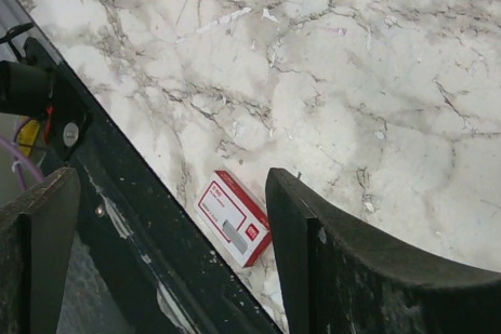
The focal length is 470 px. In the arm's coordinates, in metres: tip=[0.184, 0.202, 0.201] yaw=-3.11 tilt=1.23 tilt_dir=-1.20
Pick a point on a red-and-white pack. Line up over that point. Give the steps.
Red-and-white pack: at (231, 212)
Spot straight below the gripper: (400, 196)
Gap right in the picture ≈ -0.120 m
Gap up in the picture ≈ -0.007 m
Picture right, in the arm's axes = (cos(yaw), sin(yaw)) = (cos(-3.11), sin(-3.11)) = (-1.000, -0.032)
Picture up, in the arm's axes = (-sin(yaw), cos(yaw)) = (0.032, -1.000)
Move = gap right × picture right + gap up × picture up = -0.120 × (-1.000, -0.032) + (-0.007) × (0.032, -1.000) = (0.120, 0.011) m
Goal = tip + move = (0.184, 0.202) + (0.120, 0.011) = (0.304, 0.213) m
Length of the move = √(0.120² + 0.011²) = 0.121 m
Already lined up (within 0.02 m)? 0.121 ≥ 0.02, so no
